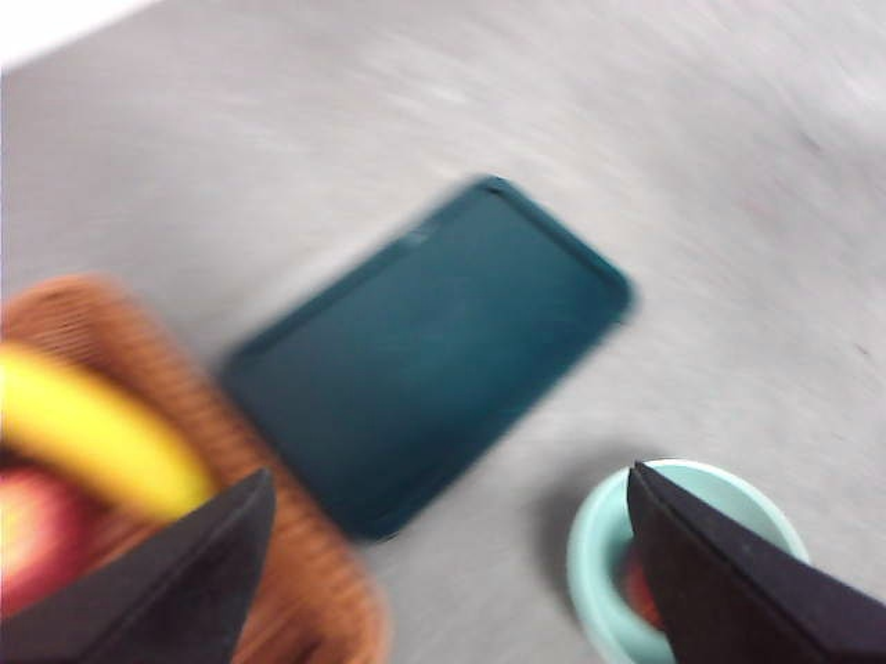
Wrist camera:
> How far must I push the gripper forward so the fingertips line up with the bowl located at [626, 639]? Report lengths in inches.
6.5 in.
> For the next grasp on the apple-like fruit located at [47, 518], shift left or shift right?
Left, as far as I can tell.
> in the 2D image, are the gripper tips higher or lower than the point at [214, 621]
In the 2D image, the gripper tips appear higher than the point at [214, 621].
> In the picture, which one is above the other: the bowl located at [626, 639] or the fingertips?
In the picture, the fingertips are above the bowl located at [626, 639].
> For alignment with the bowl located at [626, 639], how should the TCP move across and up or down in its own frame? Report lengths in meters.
To line the gripper up with the bowl located at [626, 639] in its own frame, it should move 0.095 m right and 0.213 m down.
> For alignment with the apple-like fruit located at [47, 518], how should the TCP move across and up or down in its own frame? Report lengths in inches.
Move the gripper 7.8 in left and 4.8 in down.
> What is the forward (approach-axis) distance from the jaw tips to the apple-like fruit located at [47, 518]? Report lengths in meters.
0.151 m more.
